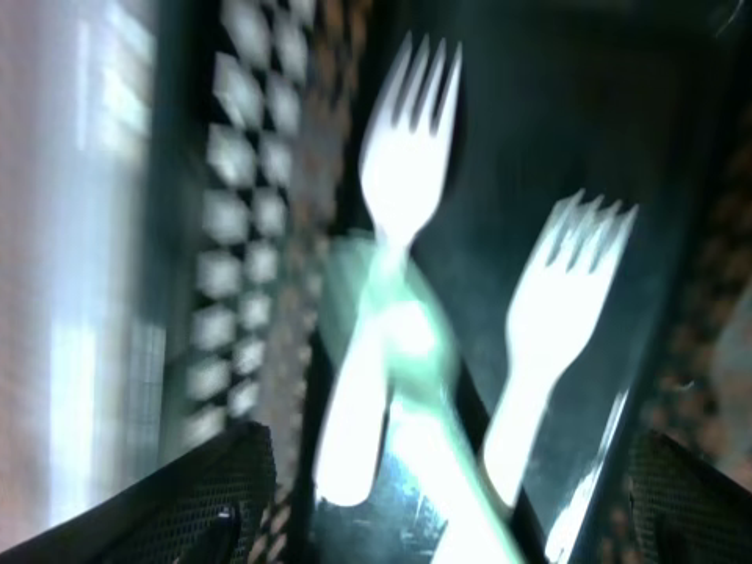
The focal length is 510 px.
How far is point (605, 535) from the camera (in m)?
0.177
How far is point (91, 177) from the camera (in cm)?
18.6
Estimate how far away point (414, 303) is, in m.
0.168
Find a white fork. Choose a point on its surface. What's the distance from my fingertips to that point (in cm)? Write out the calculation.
Where the fingertips would meet: pixel (447, 466), depth ≈ 9.5 cm
White fork: pixel (409, 135), depth ≈ 15.1 cm
Ahead = object depth − fingertip depth = 15.1 − 9.5 = 5.6 cm
Right of the fingertips ≈ -1.1 cm
Down from the fingertips ≈ -7.8 cm
Total distance = √(ahead² + right² + down²) = √(5.6² + (-1.1)² + (-7.8)²) = 9.7 cm
